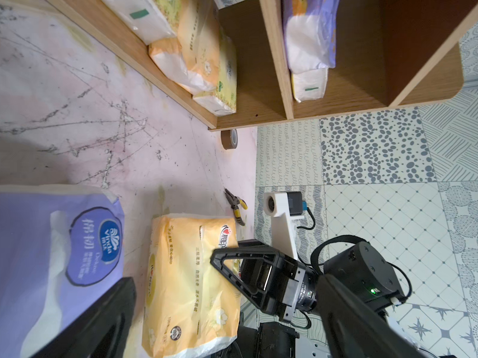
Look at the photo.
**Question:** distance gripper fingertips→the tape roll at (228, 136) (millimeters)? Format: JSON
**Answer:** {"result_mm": 417}

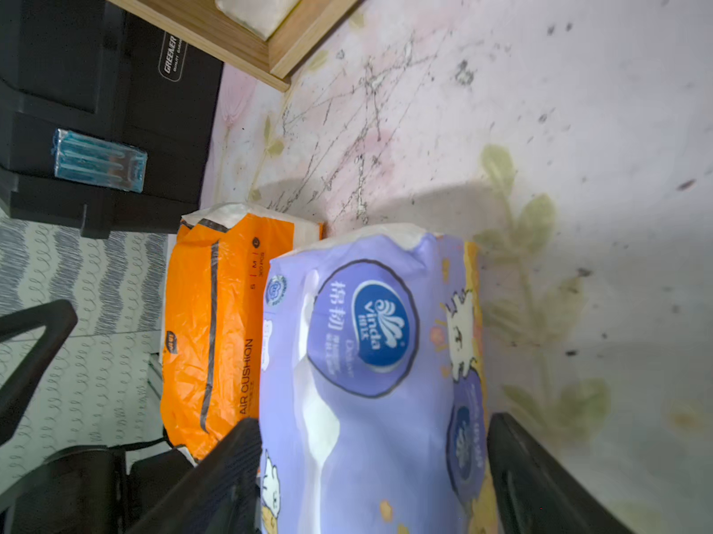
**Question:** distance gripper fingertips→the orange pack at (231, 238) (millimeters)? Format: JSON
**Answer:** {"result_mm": 132}

